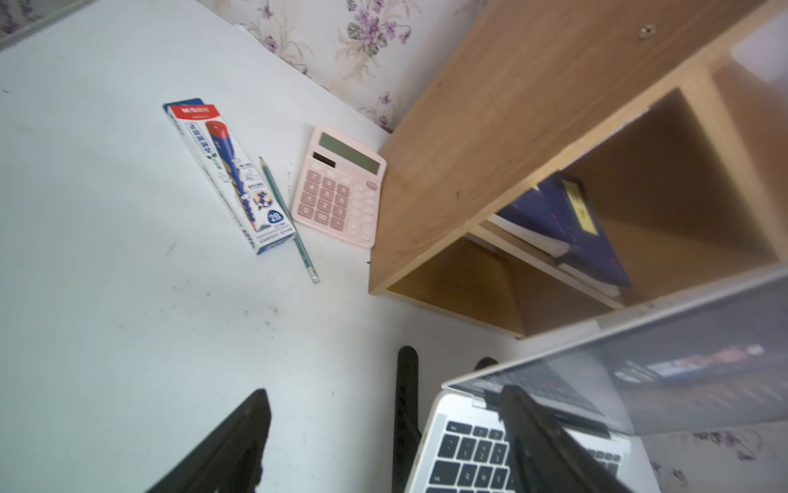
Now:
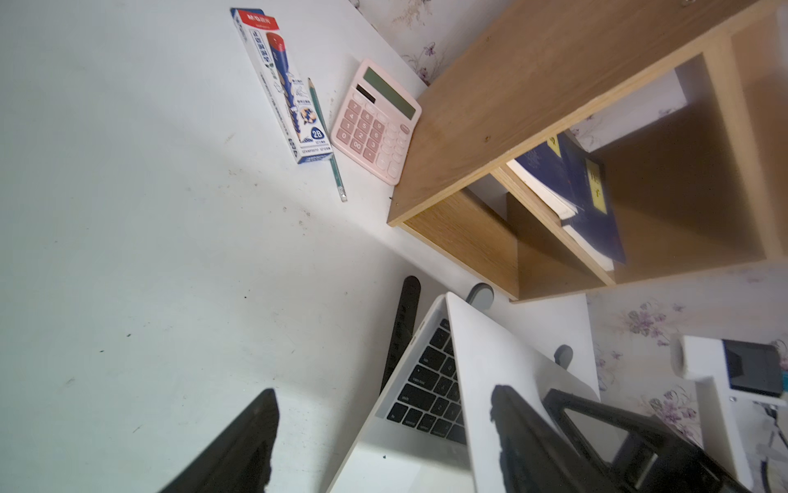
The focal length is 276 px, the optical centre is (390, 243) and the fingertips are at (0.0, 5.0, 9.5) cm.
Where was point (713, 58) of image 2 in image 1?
[690, 89]
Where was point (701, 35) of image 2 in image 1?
[671, 71]
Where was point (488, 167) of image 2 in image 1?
[465, 227]
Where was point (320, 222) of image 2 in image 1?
[291, 316]
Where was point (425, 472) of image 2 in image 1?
out of view
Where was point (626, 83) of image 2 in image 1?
[599, 127]
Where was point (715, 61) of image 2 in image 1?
[694, 92]
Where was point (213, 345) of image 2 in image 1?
out of view
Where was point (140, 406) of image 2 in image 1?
out of view
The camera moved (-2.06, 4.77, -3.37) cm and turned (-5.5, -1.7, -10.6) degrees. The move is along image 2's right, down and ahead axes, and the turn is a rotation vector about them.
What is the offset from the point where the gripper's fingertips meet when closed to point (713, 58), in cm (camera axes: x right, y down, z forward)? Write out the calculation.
Match in image 1: (690, 89)
Lens distortion: small
Without the rotation = (690, 89) rotated by (5.5, 1.7, 10.6) degrees = (753, 112)
Parallax in y = 112 − 58 = 54 px
Pixels from centre = 112 − 243 = -131 px
Depth = (focal length × move down − pixels from centre × move ahead) ÷ parallax = (276 × 4.77 − (-131) × (-3.37)) ÷ 54 = (1316.52 − 441.47) ÷ 54 = 875.05 ÷ 54 = 16.2 cm
Right of the camera ≈ 19.0 cm
Down from the camera ≈ -10.2 cm
Offset = (right, down, depth) − fingertips = (19.0, -10.2, 16.2) − (0.0, 5.0, 9.5) = (19.0, -15.2, 6.7) cm
Would closing now pinch that exact spot? no
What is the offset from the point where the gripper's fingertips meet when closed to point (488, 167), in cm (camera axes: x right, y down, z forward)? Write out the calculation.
Match in image 1: (465, 227)
Lens distortion: small, but non-square pixels can throw off triangulation
Estimated depth ≈ 27.9 cm
Right of the camera ≈ 9.9 cm
Down from the camera ≈ -7.1 cm
Offset = (right, down, depth) − fingertips = (9.9, -7.1, 27.9) − (0.0, 5.0, 9.5) = (9.9, -12.1, 18.4) cm
Would closing now pinch that exact spot? no
